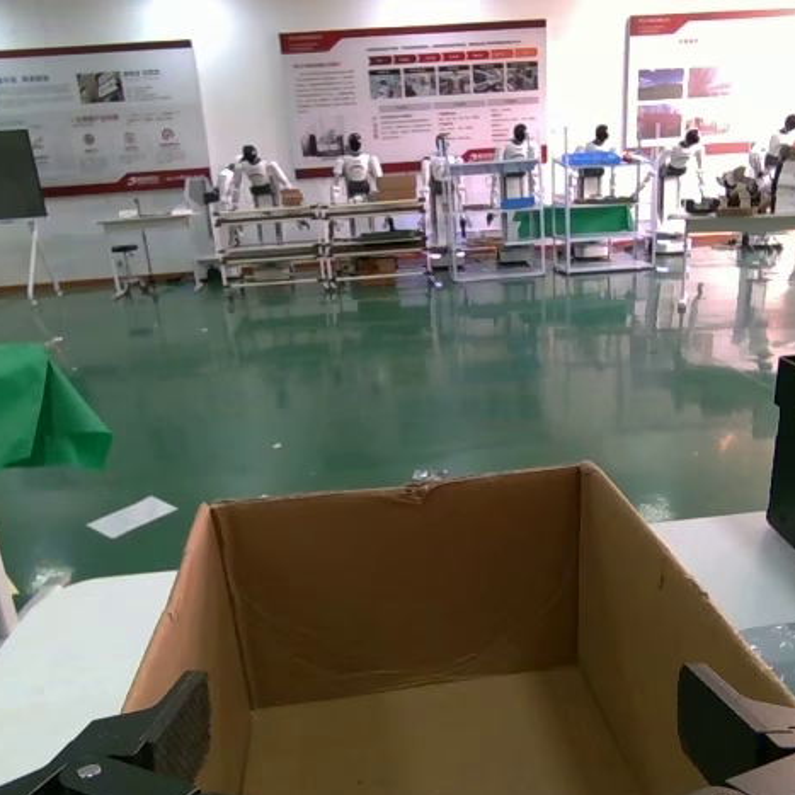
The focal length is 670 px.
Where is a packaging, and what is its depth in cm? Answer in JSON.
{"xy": [465, 642], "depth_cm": 46.5}
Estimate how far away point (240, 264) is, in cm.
664.8
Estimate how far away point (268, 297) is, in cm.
642.5
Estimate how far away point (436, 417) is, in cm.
333.5
